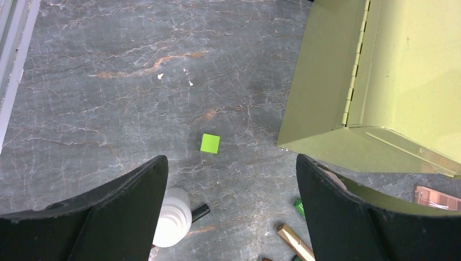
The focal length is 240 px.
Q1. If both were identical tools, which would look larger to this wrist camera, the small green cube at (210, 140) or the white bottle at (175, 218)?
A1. the white bottle

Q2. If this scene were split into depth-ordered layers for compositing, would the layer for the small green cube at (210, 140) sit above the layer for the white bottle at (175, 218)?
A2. no

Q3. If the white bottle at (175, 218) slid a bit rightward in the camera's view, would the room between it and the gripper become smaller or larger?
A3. smaller

